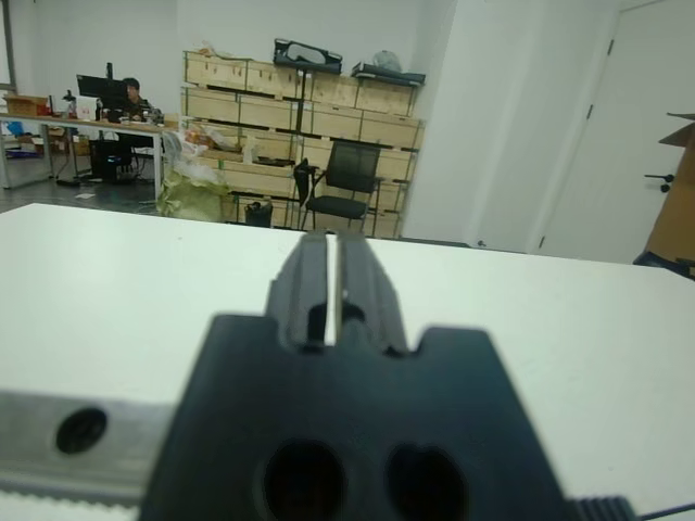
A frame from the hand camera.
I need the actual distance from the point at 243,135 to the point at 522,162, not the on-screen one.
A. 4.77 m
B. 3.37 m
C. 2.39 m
C. 2.39 m
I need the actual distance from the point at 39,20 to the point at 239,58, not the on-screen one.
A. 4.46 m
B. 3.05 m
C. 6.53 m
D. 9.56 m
B. 3.05 m
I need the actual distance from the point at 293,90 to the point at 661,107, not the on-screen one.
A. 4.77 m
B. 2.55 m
B. 2.55 m
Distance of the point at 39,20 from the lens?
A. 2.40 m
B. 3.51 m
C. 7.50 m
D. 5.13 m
B. 3.51 m
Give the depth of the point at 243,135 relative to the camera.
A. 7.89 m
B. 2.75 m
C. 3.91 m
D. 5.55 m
B. 2.75 m
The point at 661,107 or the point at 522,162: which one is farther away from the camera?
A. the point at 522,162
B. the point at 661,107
A. the point at 522,162
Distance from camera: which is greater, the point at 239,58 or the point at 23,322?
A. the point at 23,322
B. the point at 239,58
B. the point at 239,58
